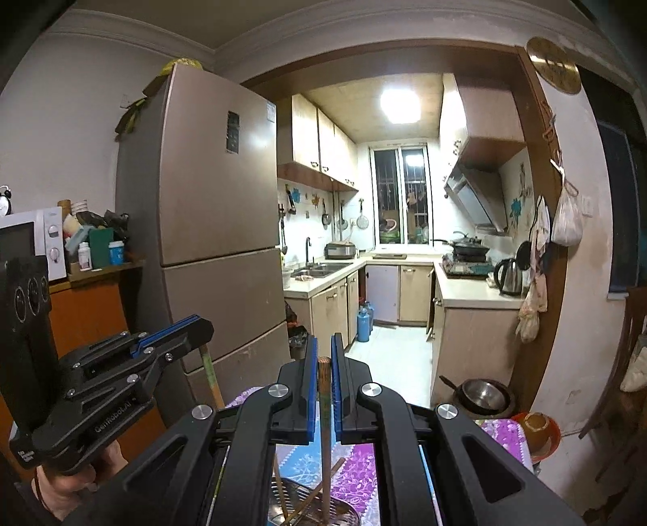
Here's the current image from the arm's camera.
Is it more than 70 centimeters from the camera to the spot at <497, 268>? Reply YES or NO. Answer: YES.
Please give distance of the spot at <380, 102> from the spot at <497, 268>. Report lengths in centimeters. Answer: It's about 171.5 centimeters.
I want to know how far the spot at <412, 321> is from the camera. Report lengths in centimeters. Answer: Estimated at 272.8 centimeters.
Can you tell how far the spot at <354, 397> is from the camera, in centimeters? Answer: I'd estimate 7.9 centimeters.
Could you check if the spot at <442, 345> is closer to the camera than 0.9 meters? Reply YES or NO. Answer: NO.
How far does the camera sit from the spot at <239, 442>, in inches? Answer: Maybe 2.1 inches.
